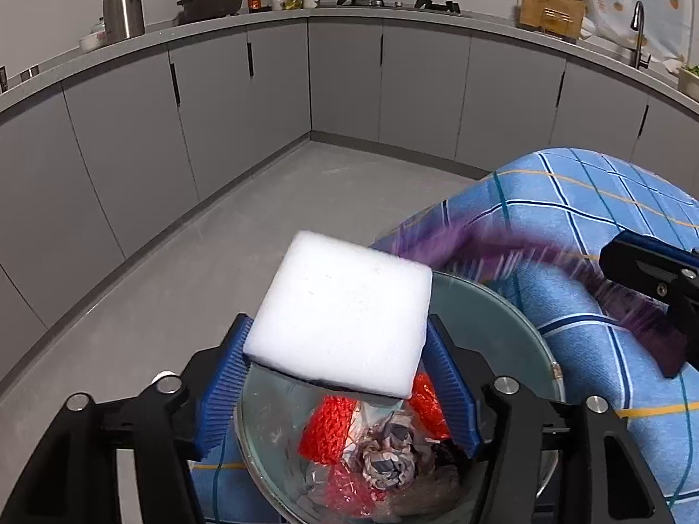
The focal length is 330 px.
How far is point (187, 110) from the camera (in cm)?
104.9
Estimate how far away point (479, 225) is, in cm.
33.3
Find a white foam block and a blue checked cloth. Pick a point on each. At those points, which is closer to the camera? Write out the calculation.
White foam block: pixel (343, 312), depth ~ 10.9 cm
Blue checked cloth: pixel (574, 198), depth ~ 32.3 cm
Depths: 10.9 < 32.3
Answer: white foam block
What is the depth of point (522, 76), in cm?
112.5
